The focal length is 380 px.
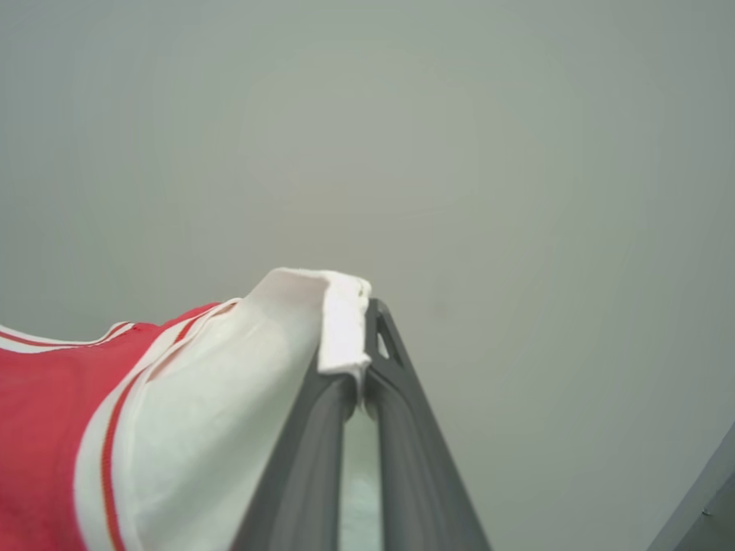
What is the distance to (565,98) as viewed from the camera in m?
0.33

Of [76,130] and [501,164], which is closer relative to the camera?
[501,164]

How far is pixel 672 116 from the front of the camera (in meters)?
0.32

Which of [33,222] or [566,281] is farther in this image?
[33,222]

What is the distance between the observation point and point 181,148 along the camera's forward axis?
14.72 inches

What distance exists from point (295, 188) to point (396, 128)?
0.11 metres

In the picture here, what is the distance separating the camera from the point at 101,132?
37.8cm

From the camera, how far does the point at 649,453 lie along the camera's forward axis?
39.7cm

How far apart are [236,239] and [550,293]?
323 mm

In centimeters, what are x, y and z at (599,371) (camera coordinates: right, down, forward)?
(22.9, 9.5, 38.1)

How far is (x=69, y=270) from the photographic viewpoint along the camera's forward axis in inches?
16.90

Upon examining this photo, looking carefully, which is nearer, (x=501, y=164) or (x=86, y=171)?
(x=501, y=164)

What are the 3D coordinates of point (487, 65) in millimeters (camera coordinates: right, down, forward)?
(104, -183, 329)

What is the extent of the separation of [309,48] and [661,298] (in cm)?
39.6

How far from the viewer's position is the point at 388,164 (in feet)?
1.17

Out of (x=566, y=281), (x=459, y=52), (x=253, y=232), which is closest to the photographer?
(x=459, y=52)

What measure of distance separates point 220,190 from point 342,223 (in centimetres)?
13.2

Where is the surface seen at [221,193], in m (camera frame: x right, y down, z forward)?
(-0.153, -0.086, 0.384)

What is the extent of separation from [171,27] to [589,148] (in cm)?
40.2

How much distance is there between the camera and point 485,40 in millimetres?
325

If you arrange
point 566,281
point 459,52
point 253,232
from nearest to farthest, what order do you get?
point 459,52
point 566,281
point 253,232

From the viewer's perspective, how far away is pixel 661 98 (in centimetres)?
31.9

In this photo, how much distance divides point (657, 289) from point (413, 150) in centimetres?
25.8
